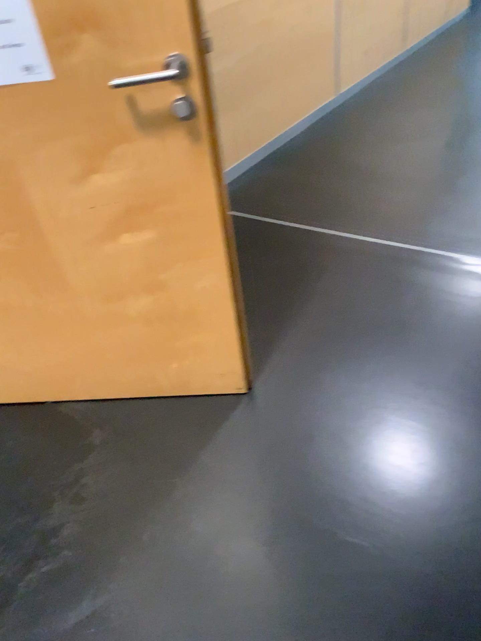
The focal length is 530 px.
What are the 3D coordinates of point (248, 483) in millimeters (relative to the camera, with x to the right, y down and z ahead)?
(25, 486, 1521)

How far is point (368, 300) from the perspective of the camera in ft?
6.82

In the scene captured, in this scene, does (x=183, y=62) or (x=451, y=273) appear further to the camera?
(x=451, y=273)

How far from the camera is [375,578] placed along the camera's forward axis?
1.28 m

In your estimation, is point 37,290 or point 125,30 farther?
point 37,290

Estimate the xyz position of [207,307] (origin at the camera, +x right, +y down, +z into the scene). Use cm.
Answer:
(-9, -2, 155)

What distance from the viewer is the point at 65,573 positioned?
4.51 feet

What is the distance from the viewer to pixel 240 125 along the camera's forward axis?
299cm

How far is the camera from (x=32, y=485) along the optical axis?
160 centimetres

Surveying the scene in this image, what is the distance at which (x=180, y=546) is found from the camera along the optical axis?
140 cm

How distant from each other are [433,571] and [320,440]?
1.50 ft

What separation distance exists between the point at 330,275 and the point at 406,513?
1083 millimetres

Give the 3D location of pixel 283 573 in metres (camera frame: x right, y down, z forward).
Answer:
(0.11, 0.64, 1.32)

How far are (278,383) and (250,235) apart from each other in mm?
971

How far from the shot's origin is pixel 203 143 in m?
1.23

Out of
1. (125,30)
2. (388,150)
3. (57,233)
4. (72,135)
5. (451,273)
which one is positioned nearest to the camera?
(125,30)

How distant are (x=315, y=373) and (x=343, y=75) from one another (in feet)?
10.5

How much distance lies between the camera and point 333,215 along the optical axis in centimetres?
263

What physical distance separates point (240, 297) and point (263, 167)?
1307mm

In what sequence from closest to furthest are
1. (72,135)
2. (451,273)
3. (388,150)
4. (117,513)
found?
(72,135) < (117,513) < (451,273) < (388,150)

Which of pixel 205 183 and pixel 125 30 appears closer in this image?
pixel 125 30

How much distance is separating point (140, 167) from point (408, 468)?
1.09 m

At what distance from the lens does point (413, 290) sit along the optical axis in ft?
6.90
